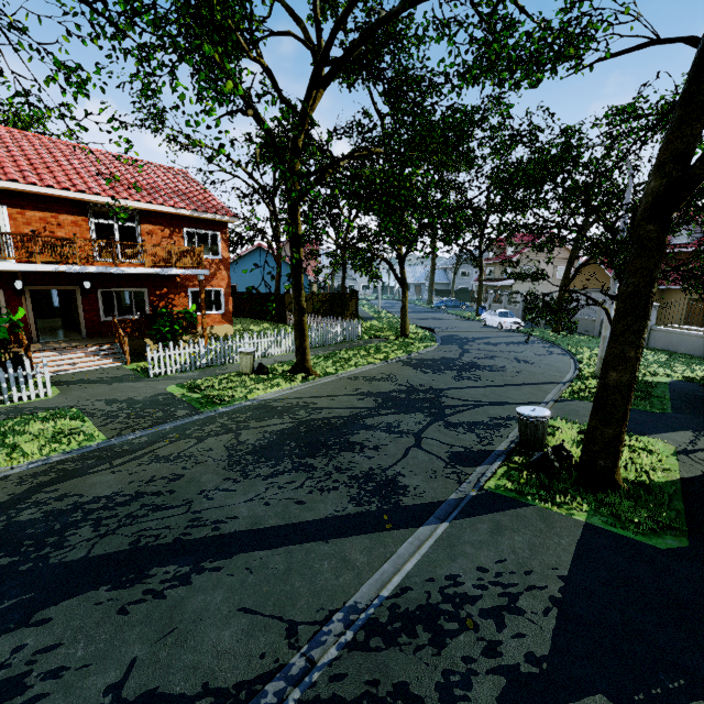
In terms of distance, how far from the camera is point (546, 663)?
3379 mm

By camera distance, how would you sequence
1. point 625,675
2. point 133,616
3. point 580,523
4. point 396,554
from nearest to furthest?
point 625,675
point 133,616
point 396,554
point 580,523

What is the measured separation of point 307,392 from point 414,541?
7.18m

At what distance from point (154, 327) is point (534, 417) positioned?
13.8 m

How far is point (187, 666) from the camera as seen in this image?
339 cm

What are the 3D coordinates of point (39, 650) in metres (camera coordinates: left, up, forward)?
(3.12, -2.97, 3.51)

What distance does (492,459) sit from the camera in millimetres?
7500

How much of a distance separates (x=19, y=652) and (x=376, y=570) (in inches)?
149

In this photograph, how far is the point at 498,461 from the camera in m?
7.30

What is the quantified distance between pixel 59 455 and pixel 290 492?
5.17 metres

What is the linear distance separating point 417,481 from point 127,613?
461 cm

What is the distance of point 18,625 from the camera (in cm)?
375

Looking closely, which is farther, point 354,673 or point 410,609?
point 410,609

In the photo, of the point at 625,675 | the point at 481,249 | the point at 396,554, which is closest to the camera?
the point at 625,675

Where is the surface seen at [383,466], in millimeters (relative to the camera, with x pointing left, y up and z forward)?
(-630, -2309, 7070)

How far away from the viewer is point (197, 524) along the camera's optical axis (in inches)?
210

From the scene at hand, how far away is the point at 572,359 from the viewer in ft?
57.6

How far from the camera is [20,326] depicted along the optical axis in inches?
454

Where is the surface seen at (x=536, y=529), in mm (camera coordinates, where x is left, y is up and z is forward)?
(-2750, -2652, 5254)

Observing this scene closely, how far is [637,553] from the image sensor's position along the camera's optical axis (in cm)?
475

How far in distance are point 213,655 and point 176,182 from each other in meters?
21.8

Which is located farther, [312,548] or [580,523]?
[580,523]

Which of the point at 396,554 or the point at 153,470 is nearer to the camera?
the point at 396,554
